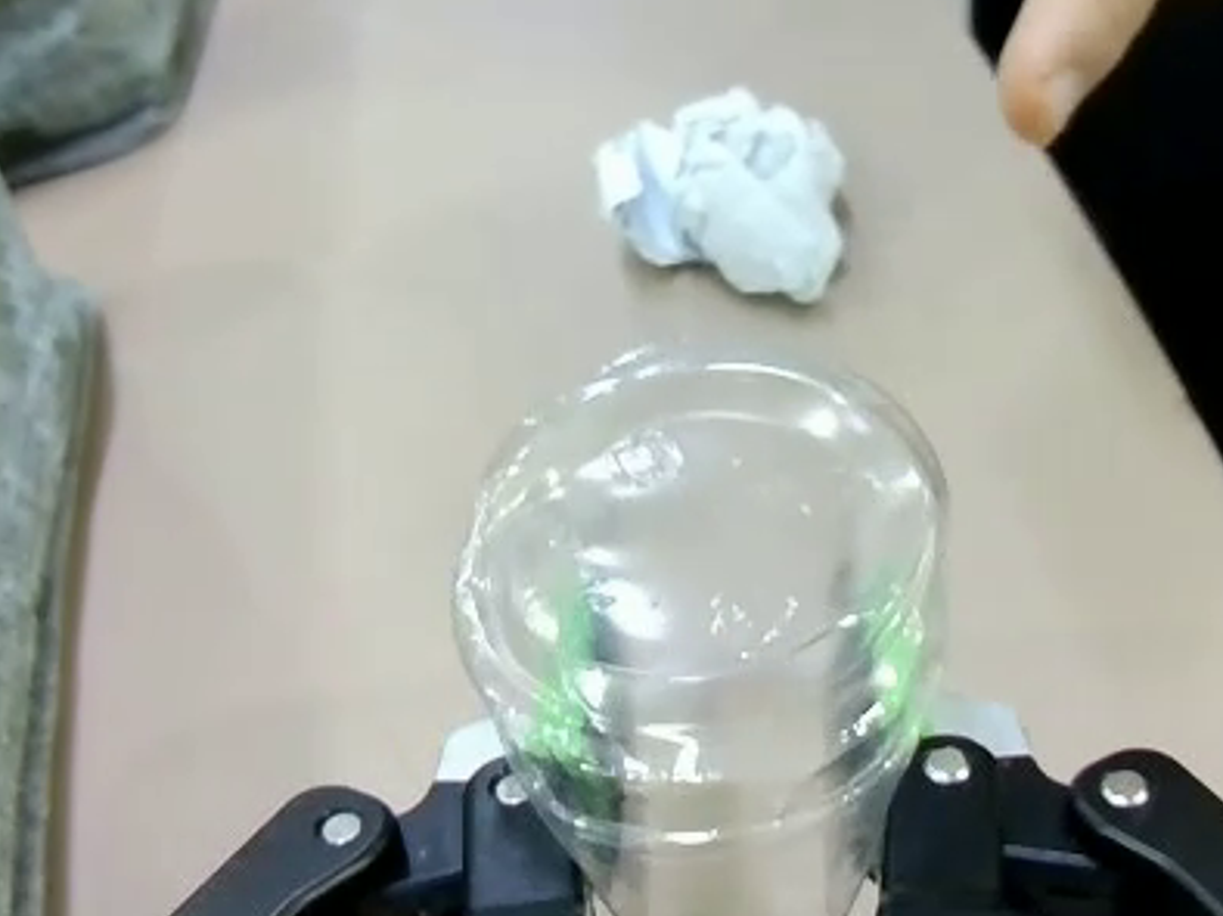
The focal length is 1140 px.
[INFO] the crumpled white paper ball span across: 1.7 in.
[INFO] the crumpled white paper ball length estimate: 2.5 in.
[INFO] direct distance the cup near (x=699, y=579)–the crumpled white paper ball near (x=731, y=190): 6.8 in.
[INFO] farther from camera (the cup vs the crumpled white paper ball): The crumpled white paper ball.
